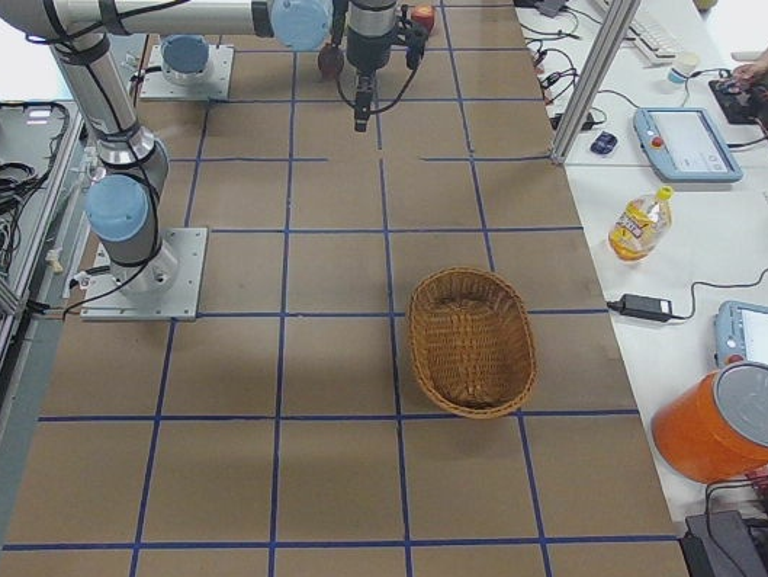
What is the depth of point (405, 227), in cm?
130.1
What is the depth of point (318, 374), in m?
1.112
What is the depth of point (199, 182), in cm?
138.2
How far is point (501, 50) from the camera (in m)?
1.658
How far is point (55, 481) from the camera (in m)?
1.003
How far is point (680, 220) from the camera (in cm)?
140.5
